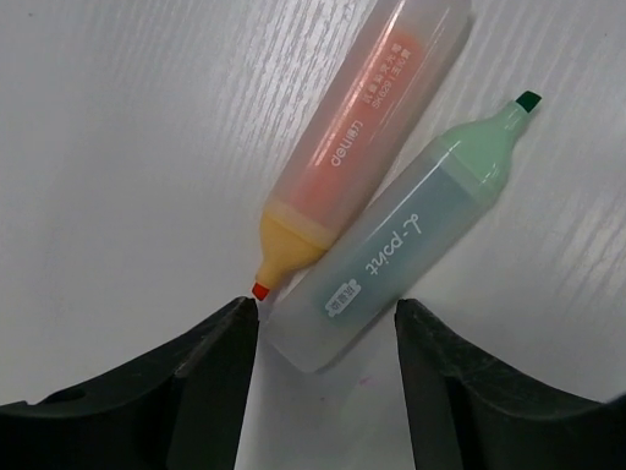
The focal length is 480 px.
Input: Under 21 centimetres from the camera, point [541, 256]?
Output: yes
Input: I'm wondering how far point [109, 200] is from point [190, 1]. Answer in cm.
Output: 6.7
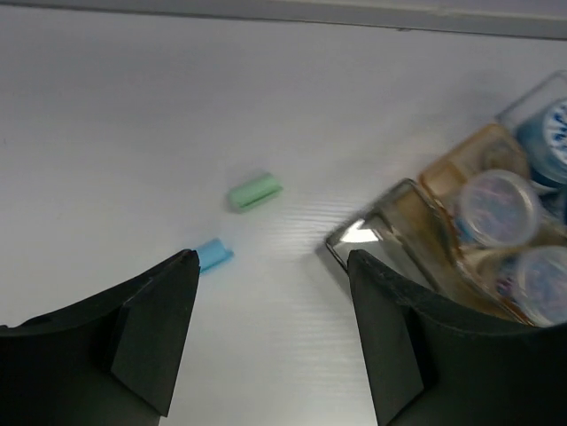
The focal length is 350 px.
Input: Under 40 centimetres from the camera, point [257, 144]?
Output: yes
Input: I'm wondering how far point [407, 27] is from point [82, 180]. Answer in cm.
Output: 34.5
